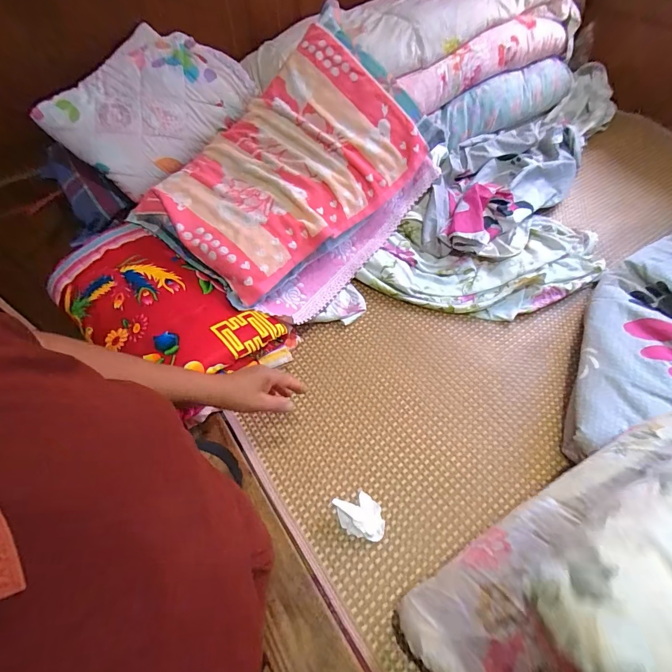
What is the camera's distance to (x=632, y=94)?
1325 mm

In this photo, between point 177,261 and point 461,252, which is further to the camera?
point 461,252

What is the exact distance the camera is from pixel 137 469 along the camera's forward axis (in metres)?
0.258

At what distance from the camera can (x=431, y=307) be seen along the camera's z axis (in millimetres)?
867

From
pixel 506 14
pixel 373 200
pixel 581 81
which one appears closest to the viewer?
pixel 373 200

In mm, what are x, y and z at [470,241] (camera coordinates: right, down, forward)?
(335, -235, 921)

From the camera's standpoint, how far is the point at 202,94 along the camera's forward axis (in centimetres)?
91.7

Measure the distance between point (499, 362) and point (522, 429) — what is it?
14.8cm

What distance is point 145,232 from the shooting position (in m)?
0.809

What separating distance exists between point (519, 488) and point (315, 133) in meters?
0.812

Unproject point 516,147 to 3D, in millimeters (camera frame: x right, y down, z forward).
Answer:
(550, -575, 1132)

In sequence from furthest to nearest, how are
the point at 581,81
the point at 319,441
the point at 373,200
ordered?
1. the point at 581,81
2. the point at 373,200
3. the point at 319,441

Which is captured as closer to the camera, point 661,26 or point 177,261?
point 177,261

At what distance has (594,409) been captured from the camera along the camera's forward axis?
2.135 feet

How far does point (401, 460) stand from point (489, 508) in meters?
0.164

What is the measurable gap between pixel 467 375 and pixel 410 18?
3.097 feet

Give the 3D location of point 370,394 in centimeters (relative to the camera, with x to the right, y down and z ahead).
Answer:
(7.0, 11.9, 75.8)

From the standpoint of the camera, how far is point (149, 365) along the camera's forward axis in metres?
0.460

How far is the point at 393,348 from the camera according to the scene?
823 millimetres

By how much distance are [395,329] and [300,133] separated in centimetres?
48.2

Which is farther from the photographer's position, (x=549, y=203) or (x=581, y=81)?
(x=581, y=81)

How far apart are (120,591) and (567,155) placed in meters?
1.383

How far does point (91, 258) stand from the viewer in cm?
76.8
